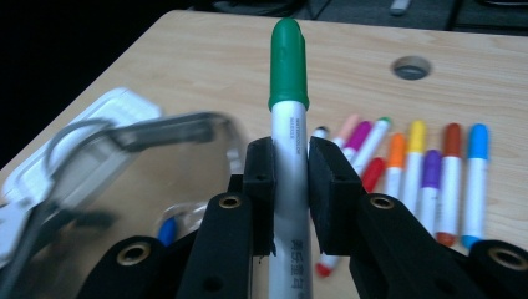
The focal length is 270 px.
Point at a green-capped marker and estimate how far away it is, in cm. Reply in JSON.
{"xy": [288, 89], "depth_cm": 11.5}
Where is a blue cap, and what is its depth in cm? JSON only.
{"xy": [478, 138], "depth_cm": 27.3}
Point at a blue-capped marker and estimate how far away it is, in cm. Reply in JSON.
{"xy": [472, 233], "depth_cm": 23.0}
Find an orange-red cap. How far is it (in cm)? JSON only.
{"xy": [451, 133], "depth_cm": 28.3}
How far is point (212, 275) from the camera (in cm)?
5.0
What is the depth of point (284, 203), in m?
0.093
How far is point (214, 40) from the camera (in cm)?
51.8
